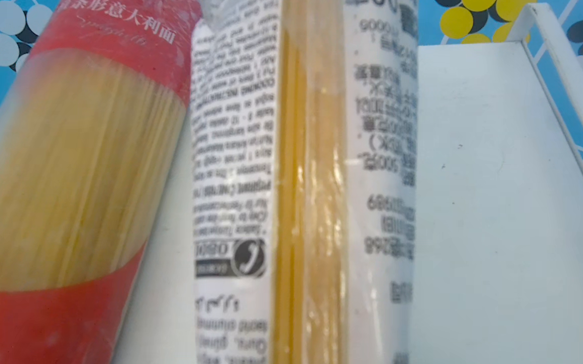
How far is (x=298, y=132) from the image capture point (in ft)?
0.237

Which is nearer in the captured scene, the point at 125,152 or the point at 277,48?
the point at 277,48

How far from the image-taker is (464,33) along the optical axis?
36.1 centimetres

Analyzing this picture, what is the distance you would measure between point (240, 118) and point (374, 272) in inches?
1.62

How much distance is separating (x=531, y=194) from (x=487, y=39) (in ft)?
0.842

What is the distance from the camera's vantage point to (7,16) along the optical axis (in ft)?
1.796

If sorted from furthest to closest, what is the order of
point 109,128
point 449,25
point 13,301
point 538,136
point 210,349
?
1. point 449,25
2. point 538,136
3. point 109,128
4. point 13,301
5. point 210,349

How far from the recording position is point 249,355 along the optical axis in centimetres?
6.3

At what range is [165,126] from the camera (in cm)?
17.6

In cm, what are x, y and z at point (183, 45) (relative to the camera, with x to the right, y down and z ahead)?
(-6.2, -7.4, 20.3)

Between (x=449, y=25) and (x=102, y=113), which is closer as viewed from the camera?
(x=102, y=113)

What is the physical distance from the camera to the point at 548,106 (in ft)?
0.614

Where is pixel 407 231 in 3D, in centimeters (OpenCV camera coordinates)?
(2.4, 1.0, 6.8)

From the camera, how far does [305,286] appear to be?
2.58 inches

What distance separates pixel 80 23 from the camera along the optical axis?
17.7 centimetres

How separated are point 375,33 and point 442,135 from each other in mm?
124

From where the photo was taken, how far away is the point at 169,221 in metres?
0.164

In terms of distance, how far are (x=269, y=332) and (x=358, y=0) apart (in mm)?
69

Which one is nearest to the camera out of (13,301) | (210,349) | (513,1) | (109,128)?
(210,349)

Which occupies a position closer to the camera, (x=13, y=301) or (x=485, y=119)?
(x=13, y=301)

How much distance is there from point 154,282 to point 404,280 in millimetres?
119

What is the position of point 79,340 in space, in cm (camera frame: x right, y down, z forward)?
(-7.1, 5.0, 11.3)

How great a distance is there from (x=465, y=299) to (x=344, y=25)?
11.6 centimetres
